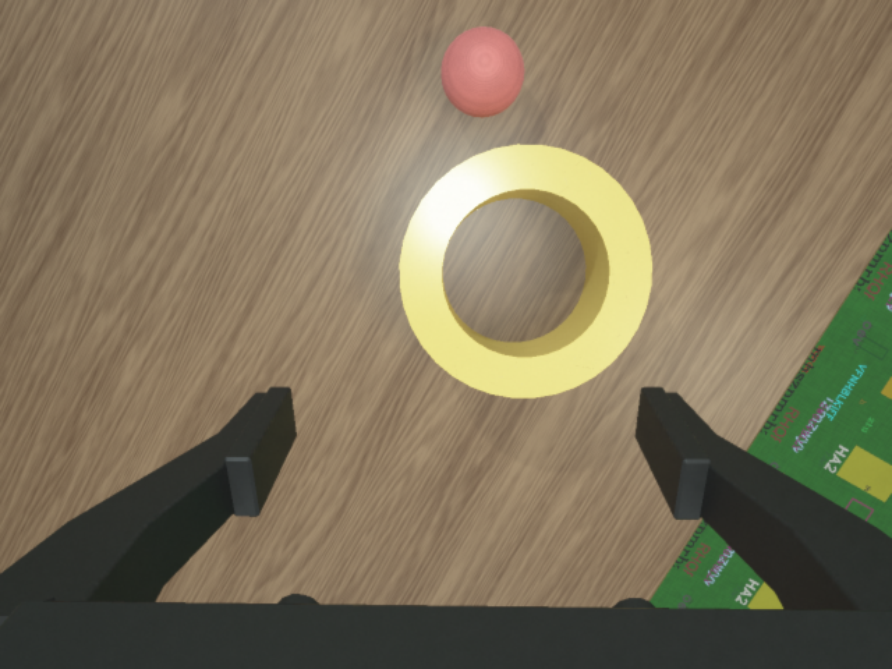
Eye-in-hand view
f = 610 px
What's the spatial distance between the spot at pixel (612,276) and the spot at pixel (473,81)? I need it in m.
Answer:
0.108 m
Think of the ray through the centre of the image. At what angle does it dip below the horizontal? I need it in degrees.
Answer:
82°
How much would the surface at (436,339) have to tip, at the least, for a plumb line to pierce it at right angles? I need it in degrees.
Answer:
0°
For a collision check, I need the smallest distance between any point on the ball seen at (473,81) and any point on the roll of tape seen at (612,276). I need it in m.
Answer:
0.020 m
